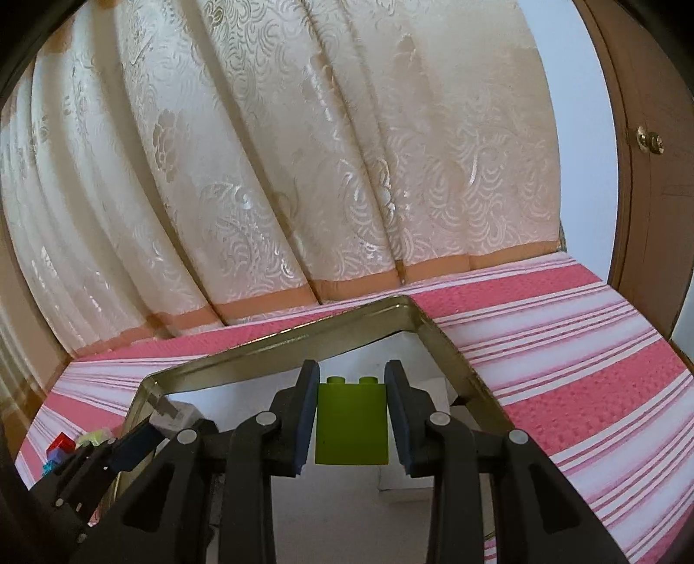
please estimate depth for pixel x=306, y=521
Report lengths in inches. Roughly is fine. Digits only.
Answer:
5
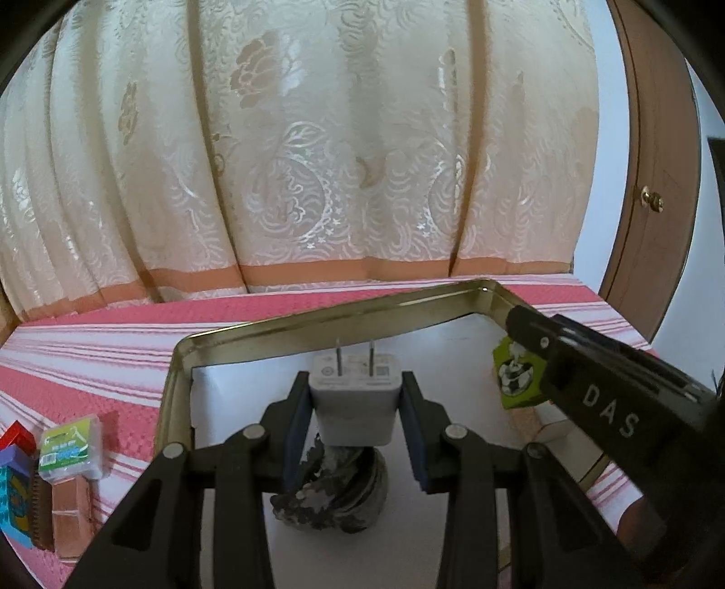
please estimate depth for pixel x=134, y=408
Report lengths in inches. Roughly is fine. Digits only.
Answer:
7
